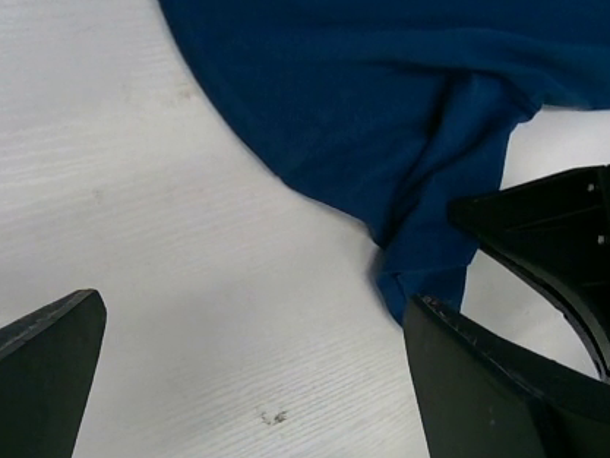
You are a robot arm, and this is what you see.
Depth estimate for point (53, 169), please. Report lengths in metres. ~0.24 m
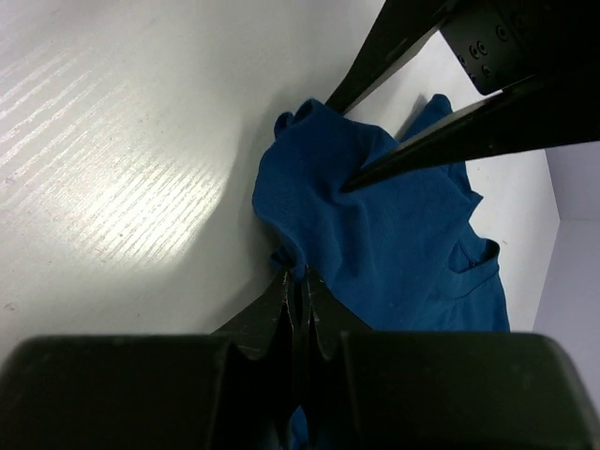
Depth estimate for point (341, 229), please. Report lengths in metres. ~0.19 m
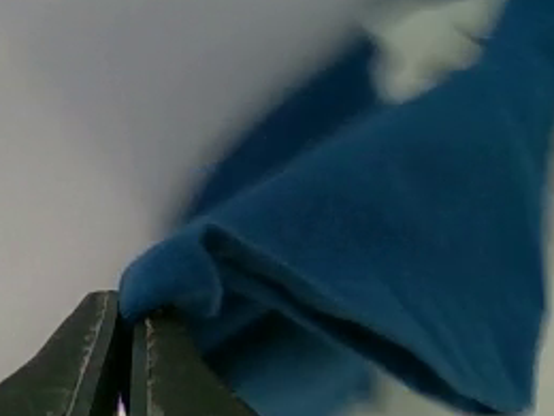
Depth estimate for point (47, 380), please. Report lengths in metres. ~0.10 m
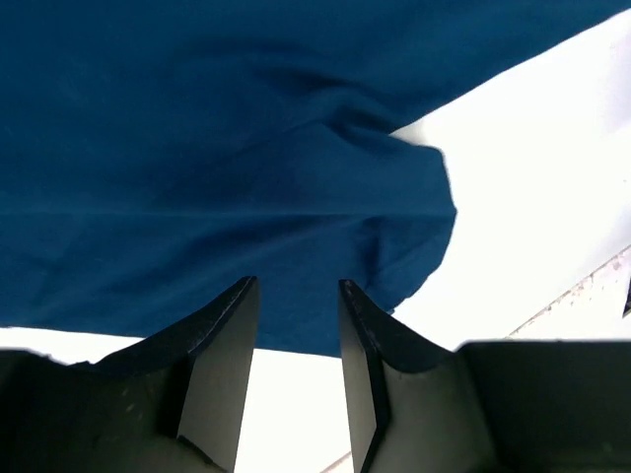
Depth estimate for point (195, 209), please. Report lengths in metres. ~0.18 m
